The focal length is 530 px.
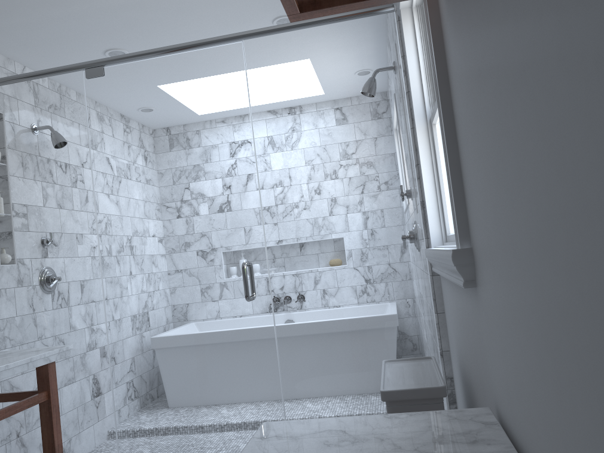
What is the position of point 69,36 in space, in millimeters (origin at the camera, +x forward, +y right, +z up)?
(2998, -1319, 1075)

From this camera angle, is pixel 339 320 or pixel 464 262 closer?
pixel 464 262

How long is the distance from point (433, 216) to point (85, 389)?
14.0 ft

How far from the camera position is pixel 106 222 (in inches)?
243

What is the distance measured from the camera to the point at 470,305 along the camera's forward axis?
4.64 feet

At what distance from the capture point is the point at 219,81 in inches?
298

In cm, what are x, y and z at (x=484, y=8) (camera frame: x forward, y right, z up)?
(83, 28, 34)

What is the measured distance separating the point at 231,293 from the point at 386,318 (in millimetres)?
1900

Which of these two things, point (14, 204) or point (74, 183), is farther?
point (74, 183)

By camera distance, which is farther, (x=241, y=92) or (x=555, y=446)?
(x=241, y=92)

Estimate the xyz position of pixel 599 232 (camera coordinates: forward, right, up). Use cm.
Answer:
(49, 27, -1)

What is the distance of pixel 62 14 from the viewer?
2.74 meters

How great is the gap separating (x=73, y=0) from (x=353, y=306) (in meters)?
4.57

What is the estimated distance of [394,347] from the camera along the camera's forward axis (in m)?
5.53

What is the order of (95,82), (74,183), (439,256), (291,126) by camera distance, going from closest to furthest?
(439,256) < (74,183) < (95,82) < (291,126)

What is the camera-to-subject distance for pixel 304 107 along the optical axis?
7.52m

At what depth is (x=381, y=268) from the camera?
258 inches

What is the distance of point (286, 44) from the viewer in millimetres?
6703

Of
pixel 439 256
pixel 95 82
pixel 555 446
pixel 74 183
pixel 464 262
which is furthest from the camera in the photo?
pixel 95 82

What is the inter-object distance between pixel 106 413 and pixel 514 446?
4.96 meters

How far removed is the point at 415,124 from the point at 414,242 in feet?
10.3

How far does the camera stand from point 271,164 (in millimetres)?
7116

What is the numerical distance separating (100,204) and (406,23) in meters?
4.92
